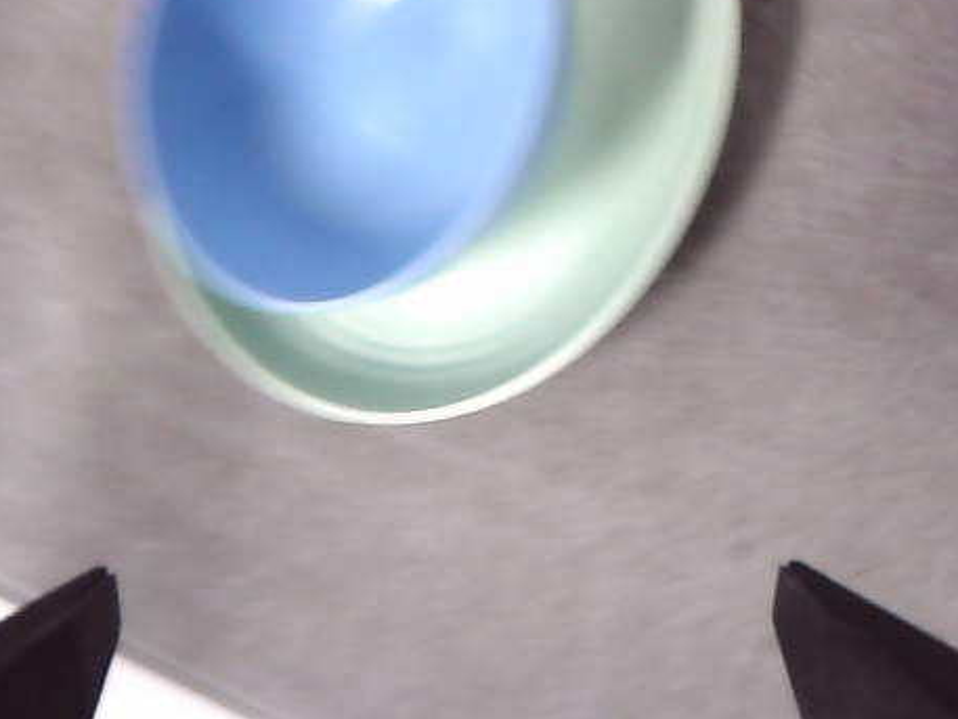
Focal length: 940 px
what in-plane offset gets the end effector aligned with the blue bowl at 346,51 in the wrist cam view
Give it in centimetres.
left by 3.3 / up by 5.7
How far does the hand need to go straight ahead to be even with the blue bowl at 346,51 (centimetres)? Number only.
22.9
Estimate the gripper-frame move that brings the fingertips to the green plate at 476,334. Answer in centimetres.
right by 0.9 / down by 2.3 / forward by 17.0
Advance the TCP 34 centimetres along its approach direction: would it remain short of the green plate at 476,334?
no
